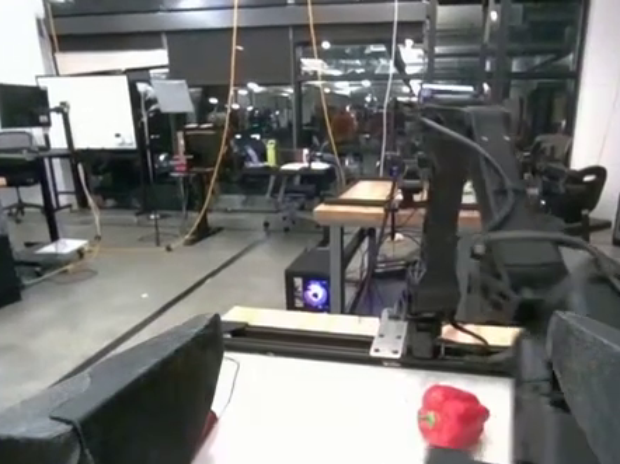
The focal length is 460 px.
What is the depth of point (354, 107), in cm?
445.1
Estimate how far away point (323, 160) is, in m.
3.94
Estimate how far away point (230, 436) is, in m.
0.56
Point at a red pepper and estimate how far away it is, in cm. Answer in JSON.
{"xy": [453, 415], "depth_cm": 51.5}
